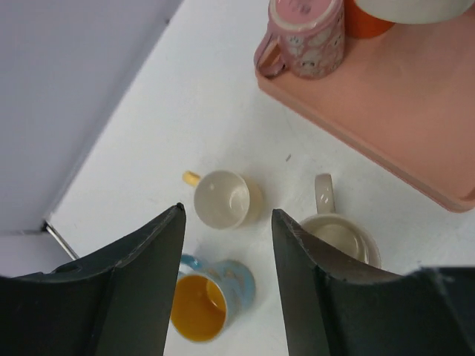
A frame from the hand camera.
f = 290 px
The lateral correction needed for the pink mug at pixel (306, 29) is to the right.
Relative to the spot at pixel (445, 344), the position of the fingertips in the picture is higher.
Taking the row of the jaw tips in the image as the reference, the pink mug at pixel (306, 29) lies above it.
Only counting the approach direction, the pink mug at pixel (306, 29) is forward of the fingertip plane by 25.9 cm.
